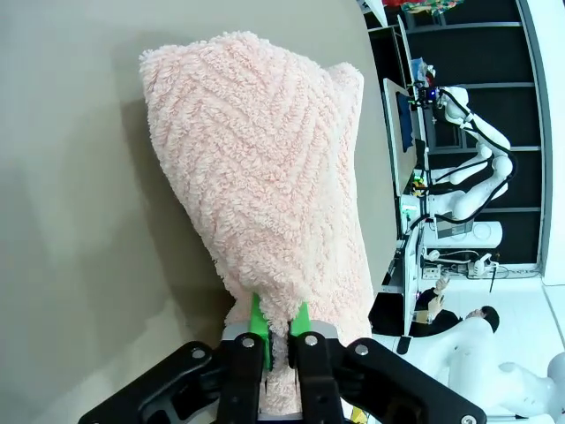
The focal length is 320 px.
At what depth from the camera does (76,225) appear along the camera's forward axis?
0.374 feet

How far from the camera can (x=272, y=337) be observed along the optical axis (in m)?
0.125

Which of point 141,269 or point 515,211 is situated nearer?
point 141,269

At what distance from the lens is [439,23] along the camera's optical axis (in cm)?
322.6

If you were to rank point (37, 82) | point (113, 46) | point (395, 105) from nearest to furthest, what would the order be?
1. point (37, 82)
2. point (113, 46)
3. point (395, 105)

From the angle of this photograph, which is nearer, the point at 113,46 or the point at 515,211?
the point at 113,46

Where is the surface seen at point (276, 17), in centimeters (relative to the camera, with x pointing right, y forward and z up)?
(-0.5, 26.9, 19.4)

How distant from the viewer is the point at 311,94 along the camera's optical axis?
145 mm

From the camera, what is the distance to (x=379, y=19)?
951mm

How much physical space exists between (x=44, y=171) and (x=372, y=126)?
0.570 m

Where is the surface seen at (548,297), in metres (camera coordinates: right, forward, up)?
(3.535, 3.083, -1.062)

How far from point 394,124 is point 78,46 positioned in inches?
59.46

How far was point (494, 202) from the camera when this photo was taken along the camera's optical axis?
373.3 cm

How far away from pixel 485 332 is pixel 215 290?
0.721 metres

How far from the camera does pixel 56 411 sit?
92mm

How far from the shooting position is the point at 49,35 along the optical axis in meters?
0.094

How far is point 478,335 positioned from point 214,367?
2.420ft

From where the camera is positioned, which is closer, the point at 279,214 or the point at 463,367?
the point at 279,214

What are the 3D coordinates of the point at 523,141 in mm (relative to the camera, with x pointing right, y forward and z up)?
(3159, 3252, 982)

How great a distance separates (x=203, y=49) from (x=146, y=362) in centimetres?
15.0

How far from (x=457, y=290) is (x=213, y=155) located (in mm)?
4681

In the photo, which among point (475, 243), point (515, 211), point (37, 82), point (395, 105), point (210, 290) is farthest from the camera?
point (515, 211)

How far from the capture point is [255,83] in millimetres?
131
